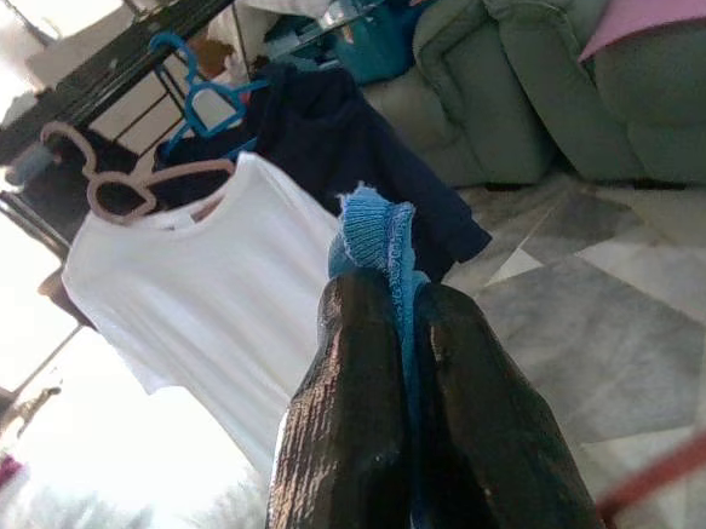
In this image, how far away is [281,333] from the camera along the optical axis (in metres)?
0.699

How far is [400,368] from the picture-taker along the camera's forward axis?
0.070 metres

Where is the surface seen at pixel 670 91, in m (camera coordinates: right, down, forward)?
(0.557, -0.304, 0.844)

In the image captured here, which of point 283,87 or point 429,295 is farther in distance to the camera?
point 283,87

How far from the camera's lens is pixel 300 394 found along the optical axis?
69 mm

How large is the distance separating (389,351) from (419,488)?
0.066 feet

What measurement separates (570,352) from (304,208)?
636 mm

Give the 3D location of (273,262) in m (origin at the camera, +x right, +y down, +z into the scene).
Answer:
(-0.105, -0.003, 0.655)

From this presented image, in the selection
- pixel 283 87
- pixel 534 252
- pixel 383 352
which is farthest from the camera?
pixel 534 252

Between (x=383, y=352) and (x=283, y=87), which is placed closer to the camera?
(x=383, y=352)

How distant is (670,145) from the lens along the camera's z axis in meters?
0.935

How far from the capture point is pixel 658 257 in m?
0.975

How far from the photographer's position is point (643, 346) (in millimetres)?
883

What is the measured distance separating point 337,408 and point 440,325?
0.069 ft

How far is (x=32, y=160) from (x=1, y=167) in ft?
0.113

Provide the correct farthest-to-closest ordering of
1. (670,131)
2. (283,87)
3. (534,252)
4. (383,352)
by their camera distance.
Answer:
(534,252)
(670,131)
(283,87)
(383,352)

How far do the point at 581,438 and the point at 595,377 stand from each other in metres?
0.119

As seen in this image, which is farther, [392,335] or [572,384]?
[572,384]

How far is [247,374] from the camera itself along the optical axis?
0.731m

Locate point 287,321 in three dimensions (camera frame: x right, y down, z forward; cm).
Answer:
(-9.1, 7.9, 68.9)

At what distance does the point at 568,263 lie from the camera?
1.093 metres

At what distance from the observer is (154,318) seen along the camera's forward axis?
693 millimetres

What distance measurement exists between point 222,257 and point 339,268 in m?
0.574
